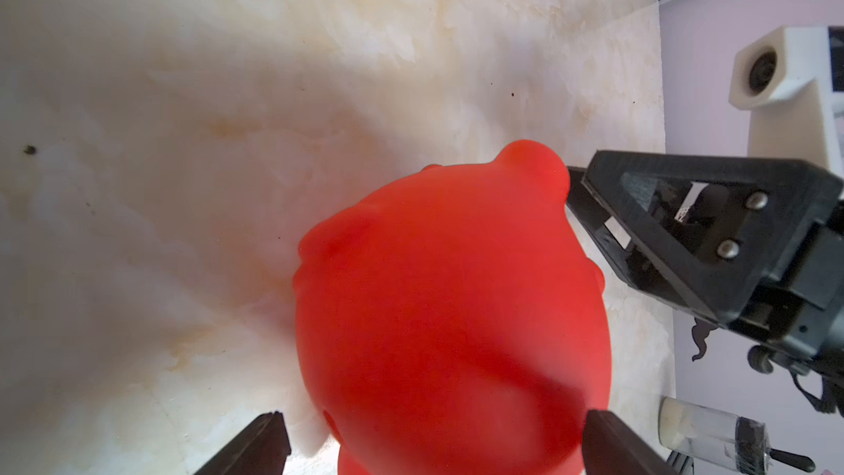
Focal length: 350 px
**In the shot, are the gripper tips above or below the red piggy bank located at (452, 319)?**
In the shot, the gripper tips are below the red piggy bank located at (452, 319).

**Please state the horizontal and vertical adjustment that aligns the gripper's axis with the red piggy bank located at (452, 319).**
Shift 6 millimetres to the right and 29 millimetres up.

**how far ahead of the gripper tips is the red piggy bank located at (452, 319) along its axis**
Looks like 9 millimetres.

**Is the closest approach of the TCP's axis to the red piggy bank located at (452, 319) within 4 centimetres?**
yes

